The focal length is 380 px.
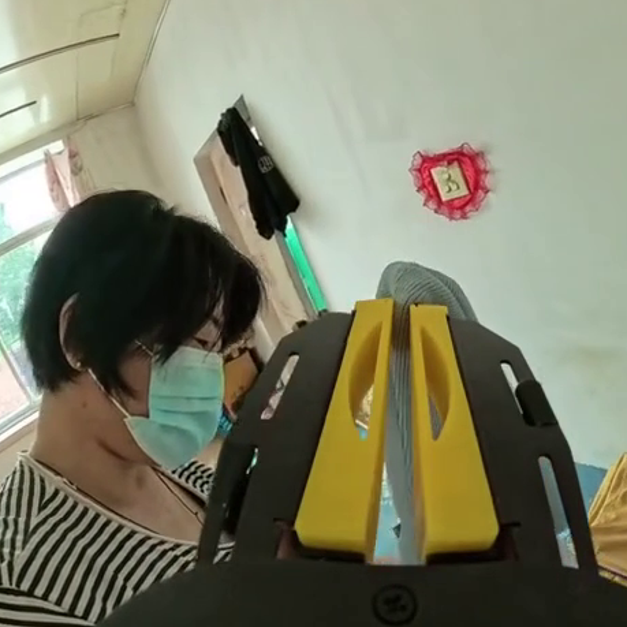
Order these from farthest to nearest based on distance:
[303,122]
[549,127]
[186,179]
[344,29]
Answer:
[186,179]
[303,122]
[344,29]
[549,127]

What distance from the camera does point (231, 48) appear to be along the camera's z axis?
6.630ft

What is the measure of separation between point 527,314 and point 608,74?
896mm

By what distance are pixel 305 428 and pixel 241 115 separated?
8.486 ft

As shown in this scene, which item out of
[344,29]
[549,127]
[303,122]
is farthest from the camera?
[303,122]

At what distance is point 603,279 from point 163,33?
364.3cm

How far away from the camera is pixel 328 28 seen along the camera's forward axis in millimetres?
1388

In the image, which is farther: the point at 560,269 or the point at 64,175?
the point at 64,175

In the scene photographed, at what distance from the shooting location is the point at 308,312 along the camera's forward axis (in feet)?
8.521

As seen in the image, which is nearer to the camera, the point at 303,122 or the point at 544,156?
the point at 544,156

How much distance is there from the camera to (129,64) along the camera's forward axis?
3.110 metres

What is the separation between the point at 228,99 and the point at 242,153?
0.469 meters

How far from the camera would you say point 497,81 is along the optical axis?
3.129ft

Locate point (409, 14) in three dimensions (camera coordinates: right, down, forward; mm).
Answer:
(284, -1060, 1070)

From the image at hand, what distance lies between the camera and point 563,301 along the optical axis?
44.28 inches

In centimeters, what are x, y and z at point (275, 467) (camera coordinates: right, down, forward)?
(-0.8, 3.0, 7.2)

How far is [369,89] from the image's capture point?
138.9 centimetres

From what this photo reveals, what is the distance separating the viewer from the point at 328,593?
0.047 meters

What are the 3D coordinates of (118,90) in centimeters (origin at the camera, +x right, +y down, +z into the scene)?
(-221.4, -232.6, 350.1)

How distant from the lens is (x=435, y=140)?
1.266 metres

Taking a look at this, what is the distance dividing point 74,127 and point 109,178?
2.451 feet

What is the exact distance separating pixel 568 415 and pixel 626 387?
1.078ft
